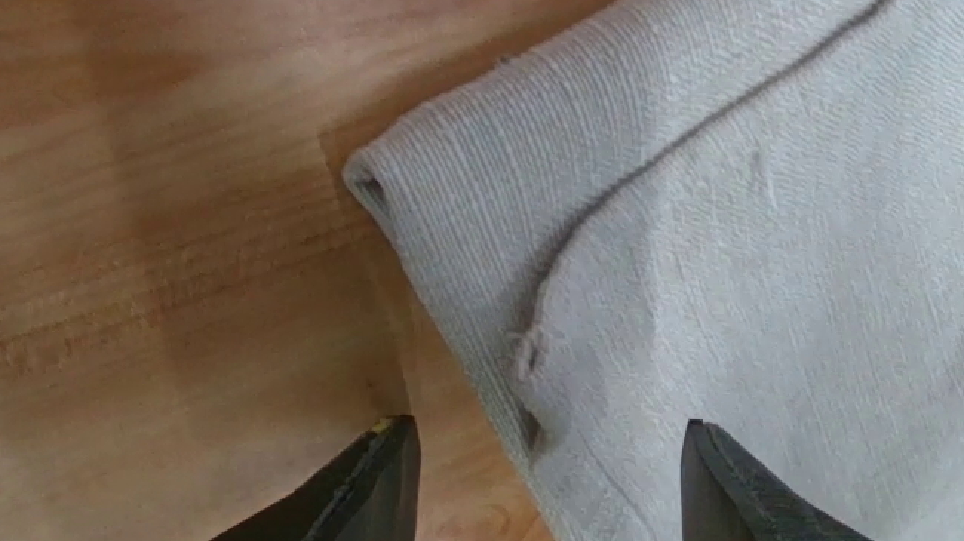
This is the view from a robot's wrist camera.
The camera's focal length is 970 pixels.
L/R offset from the gripper to the cloth at (846, 211)	Right 5.7 cm
the cloth at (846, 211) approach depth from the fingertips	5.5 cm
